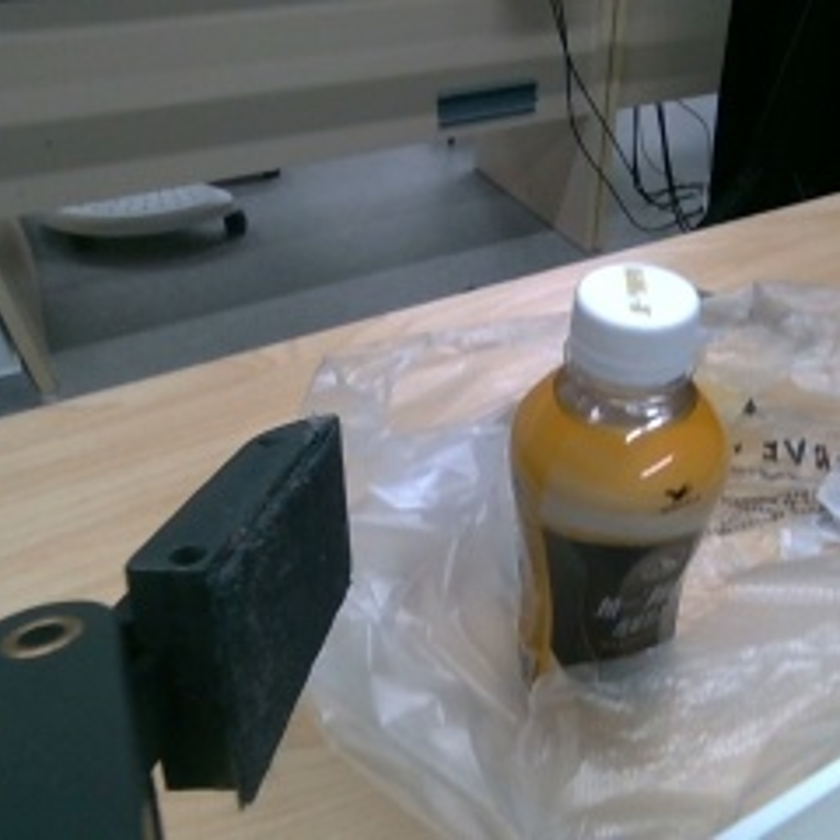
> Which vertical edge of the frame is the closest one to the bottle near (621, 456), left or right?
right
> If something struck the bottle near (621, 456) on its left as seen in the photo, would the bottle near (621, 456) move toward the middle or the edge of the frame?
the edge
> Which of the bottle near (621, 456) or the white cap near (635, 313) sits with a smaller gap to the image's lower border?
the bottle
